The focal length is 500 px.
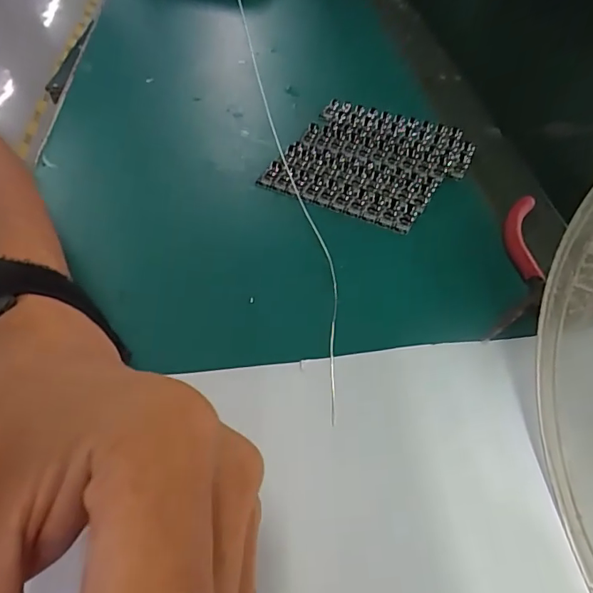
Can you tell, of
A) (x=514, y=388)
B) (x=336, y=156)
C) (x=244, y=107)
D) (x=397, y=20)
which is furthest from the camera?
(x=397, y=20)

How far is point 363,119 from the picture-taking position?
38.4 cm

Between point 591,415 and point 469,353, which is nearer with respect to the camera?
point 591,415

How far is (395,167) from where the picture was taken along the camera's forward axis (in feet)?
1.12

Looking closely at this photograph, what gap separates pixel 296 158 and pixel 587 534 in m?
0.27

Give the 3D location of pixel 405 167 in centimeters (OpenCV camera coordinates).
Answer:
(7.5, -8.8, 34.4)

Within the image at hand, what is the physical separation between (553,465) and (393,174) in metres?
0.20

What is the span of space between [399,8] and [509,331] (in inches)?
22.50

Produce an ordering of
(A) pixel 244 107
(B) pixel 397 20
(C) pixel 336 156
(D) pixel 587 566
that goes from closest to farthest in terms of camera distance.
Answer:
1. (D) pixel 587 566
2. (C) pixel 336 156
3. (A) pixel 244 107
4. (B) pixel 397 20

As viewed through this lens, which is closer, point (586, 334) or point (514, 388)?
point (586, 334)

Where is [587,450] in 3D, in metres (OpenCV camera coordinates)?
(0.108, 0.057, 0.185)

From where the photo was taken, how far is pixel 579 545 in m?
0.18

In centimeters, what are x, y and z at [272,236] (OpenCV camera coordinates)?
(-1.8, -4.5, 37.1)

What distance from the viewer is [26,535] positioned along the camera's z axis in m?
0.11

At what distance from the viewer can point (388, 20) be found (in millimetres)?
679

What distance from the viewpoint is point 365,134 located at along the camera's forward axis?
0.37 meters

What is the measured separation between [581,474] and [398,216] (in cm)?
17.7

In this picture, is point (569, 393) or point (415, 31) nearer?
point (569, 393)

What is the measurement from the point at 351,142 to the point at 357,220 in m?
0.08

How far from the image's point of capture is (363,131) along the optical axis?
0.37 meters

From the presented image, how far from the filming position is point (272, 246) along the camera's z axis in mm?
379

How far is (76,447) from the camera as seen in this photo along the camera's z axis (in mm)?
105

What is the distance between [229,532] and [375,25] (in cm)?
72.7
